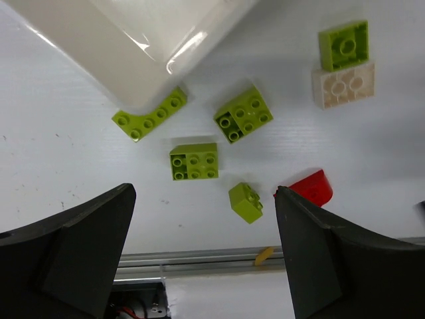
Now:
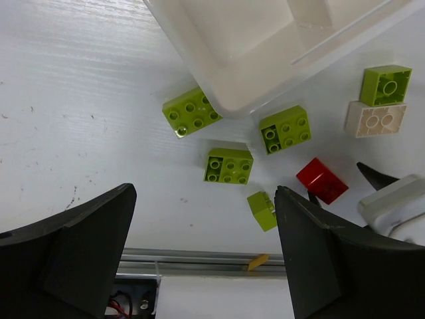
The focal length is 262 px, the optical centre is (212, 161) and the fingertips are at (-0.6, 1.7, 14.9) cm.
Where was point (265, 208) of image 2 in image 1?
[243, 199]
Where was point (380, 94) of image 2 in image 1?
[338, 56]
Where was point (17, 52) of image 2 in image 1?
out of view
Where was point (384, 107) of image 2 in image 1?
[348, 70]
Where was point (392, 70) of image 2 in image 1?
[345, 26]
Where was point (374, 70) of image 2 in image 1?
[326, 31]
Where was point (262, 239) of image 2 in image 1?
[259, 232]
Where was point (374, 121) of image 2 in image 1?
[341, 87]
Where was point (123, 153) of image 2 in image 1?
[94, 164]
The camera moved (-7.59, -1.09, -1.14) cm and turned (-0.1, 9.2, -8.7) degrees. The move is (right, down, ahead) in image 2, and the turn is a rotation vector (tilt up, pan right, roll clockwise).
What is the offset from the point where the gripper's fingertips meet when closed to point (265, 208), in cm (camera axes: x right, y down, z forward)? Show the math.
In image 1: (243, 199)
Lens distortion: small
Corrected for the turn = (243, 199) rotated by (0.1, -9.2, 8.7) degrees = (195, 199)
Shift in x = 195 - 265 = -70 px
Pixels from centre = 195 - 212 = -17 px
Depth = (focal length · move right - pixels from centre · move ahead) / shift = (262 · (-7.59) - (-17) · (-1.14)) / (-70) = (-1988.58 - 19.38) / (-70) = -2007.96 / (-70) = 28.7 cm
Right of the camera = (x - centre x) · depth / focal length = (265 - 212) · 28.7 / 262 = 5.8 cm
Down from the camera = (y - centre y) · depth / focal length = (208 - 161) · 28.7 / 262 = 5.1 cm
From the fingertips = (right, down, depth) - fingertips = (5.8, 5.1, 28.7) - (-0.6, 1.7, 14.9) = (6.4, 3.4, 13.8) cm
Would closing now pinch that exact spot? no
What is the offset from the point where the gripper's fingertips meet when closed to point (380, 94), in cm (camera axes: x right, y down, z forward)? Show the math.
In image 1: (338, 56)
Lens distortion: small
Corrected for the turn = (338, 56) rotated by (0.1, -9.2, 8.7) degrees = (303, 78)
Shift in x = 303 - 380 = -77 px
Pixels from centre = 303 - 212 = 91 px
Depth = (focal length · move right - pixels from centre · move ahead) / shift = (262 · (-7.59) - 91 · (-1.14)) / (-77) = (-1988.58 - (-103.74)) / (-77) = -1884.84 / (-77) = 24.5 cm
Right of the camera ≈ 15.9 cm
Down from the camera ≈ -6.4 cm
From the fingertips = (right, down, depth) - fingertips = (15.9, -6.4, 24.5) - (-0.6, 1.7, 14.9) = (16.5, -8.1, 9.6) cm
Would closing now pinch that exact spot? no
